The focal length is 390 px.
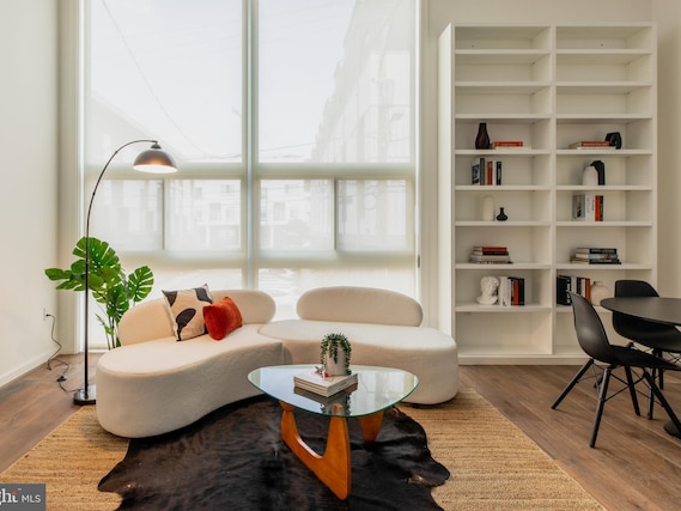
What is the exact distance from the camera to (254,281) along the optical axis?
157 inches

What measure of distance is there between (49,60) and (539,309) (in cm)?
504

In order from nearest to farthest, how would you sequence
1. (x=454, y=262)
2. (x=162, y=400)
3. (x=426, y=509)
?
(x=426, y=509) < (x=162, y=400) < (x=454, y=262)

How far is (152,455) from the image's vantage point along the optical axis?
1.99m

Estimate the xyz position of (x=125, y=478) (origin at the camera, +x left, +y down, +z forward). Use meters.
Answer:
(0.98, 1.01, 1.79)

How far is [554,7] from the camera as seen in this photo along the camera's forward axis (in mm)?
3843

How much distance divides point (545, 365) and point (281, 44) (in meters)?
4.00

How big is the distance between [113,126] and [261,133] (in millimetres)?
1469

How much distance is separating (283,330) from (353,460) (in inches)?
49.5

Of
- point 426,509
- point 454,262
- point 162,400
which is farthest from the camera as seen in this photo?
point 454,262

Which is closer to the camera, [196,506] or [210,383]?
[196,506]

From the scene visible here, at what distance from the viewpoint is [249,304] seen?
3292mm

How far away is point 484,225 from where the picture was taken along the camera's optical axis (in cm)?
355

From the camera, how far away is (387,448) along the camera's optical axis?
2.03 meters

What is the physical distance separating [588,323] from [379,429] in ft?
4.35

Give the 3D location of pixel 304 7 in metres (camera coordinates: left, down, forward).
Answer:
(0.36, -2.51, 3.96)

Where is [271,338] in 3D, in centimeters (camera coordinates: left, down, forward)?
(50, 60, 284)

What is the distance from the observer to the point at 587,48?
12.3 feet

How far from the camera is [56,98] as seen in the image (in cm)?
378

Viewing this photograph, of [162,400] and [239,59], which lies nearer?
[162,400]

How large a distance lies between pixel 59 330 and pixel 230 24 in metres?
3.47

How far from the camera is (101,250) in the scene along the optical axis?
2.93 meters
